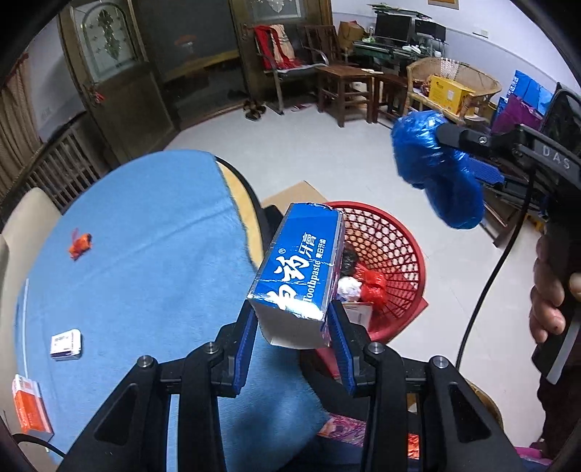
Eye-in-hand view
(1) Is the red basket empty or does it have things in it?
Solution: It has things in it
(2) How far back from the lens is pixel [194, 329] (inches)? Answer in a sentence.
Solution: Along the camera's viewing axis, pixel [194, 329] is 8.7 inches out.
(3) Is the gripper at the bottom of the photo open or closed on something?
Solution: Closed on a box
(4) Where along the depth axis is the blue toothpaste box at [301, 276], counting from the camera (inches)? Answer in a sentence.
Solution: The blue toothpaste box at [301, 276] has a depth from the camera of 4.3 inches.
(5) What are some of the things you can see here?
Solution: Table, red basket, toothpaste box, chairs, robot grippers
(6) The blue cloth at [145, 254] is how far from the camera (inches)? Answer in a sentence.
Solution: The distance from the camera to the blue cloth at [145, 254] is 11.5 inches.
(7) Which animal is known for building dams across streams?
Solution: Beavers are known for building dams across streams.
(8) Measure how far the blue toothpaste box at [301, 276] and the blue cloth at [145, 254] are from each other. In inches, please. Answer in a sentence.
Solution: Taking depth into account, the blue toothpaste box at [301, 276] and the blue cloth at [145, 254] are 11.5 inches apart.
